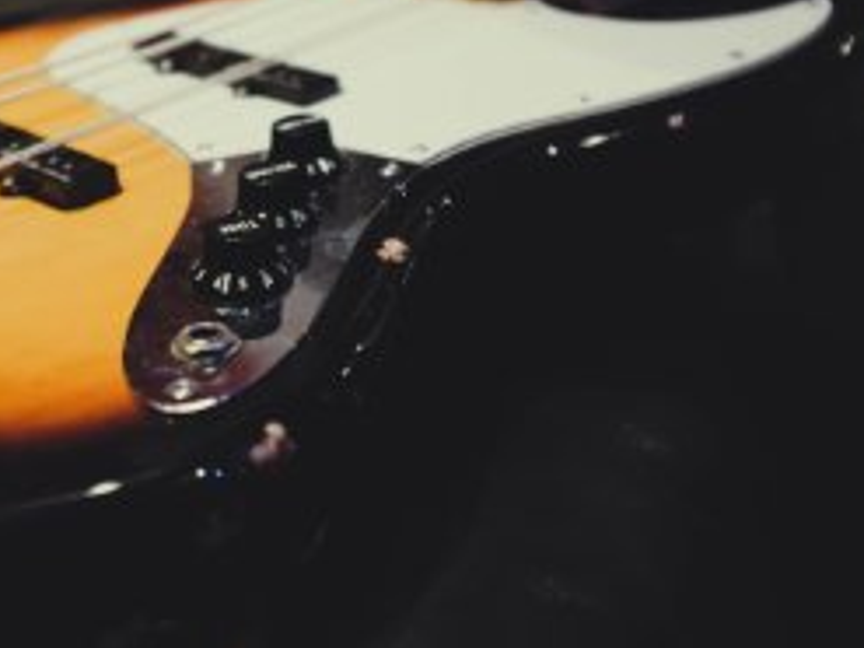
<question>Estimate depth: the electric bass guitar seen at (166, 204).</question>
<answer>579 millimetres</answer>
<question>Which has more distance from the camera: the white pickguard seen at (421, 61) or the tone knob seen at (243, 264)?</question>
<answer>the white pickguard</answer>
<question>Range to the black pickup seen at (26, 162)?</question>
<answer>598 millimetres</answer>
